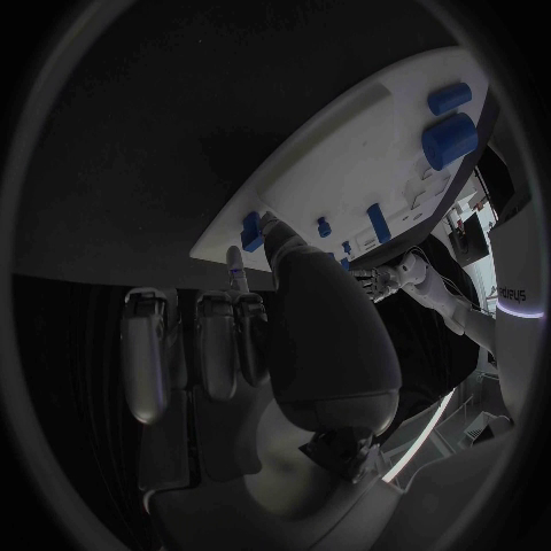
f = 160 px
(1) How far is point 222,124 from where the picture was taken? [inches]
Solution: 2.9 inches
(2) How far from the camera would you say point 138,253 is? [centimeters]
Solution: 13.9 centimeters
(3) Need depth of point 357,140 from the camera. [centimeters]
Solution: 7.9 centimeters
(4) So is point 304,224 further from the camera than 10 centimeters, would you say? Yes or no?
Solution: yes
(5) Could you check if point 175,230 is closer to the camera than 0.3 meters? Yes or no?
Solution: yes
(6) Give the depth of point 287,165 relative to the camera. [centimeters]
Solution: 9.3 centimeters
